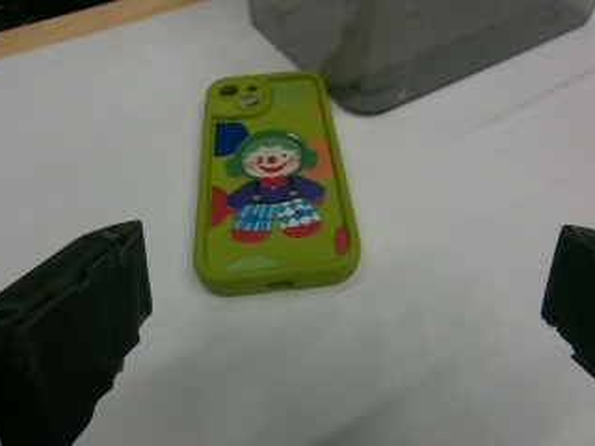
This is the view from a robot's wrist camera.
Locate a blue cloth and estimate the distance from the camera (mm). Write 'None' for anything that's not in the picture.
None
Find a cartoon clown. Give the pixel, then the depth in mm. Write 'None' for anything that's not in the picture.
(276,184), 208 mm
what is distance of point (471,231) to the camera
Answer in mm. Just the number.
196
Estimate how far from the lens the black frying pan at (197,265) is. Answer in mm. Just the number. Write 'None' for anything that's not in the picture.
None
